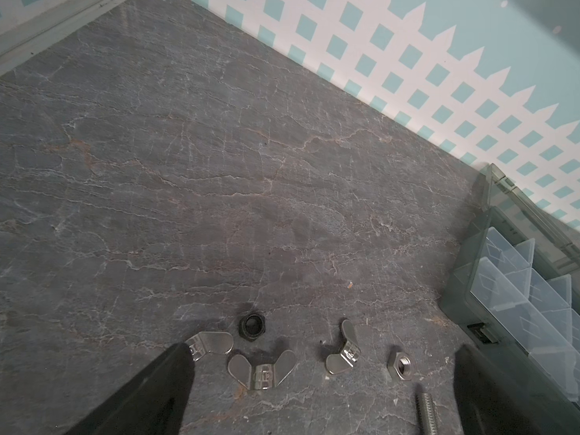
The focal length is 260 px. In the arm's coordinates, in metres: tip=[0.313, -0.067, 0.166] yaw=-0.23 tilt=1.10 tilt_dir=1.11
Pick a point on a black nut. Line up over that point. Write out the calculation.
Black nut: at (252, 322)
Where the gripper would land: (235, 382)
Gap right in the image: about 0.007 m
Gap up in the image: about 0.043 m
Image right, in the arm's axes = (cos(yaw), sin(yaw)) = (cos(-0.23), sin(-0.23)) = (0.974, -0.228)
Image up, in the arm's axes = (-sin(yaw), cos(yaw)) = (0.228, 0.974)
Move = gap right * image right + gap up * image up = 0.007 * (0.974, -0.228) + 0.043 * (0.228, 0.974) = (0.017, 0.040) m
Target = tip + move = (0.313, -0.067) + (0.017, 0.040) = (0.330, -0.027) m
Distance to move = sqrt(0.017^2 + 0.040^2) = 0.043 m
Lined up already (within 0.02 m)? 0.043 >= 0.02, so no
